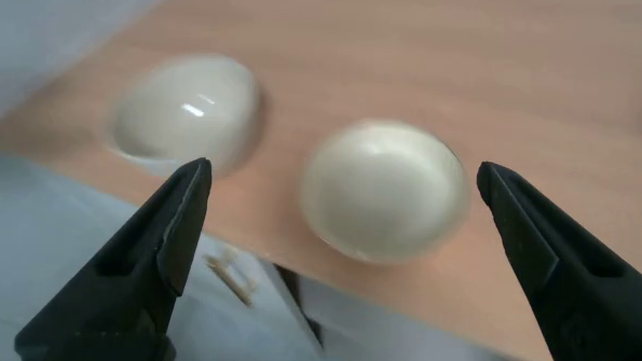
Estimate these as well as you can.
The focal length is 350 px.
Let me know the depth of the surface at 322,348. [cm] about 84.1 centimetres
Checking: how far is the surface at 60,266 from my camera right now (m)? about 0.643 metres
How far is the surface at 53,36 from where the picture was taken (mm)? about 520 millimetres
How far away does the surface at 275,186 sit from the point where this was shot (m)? about 0.354 metres
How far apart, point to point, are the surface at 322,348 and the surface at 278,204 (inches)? about 24.8 inches
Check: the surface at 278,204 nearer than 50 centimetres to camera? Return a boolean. true
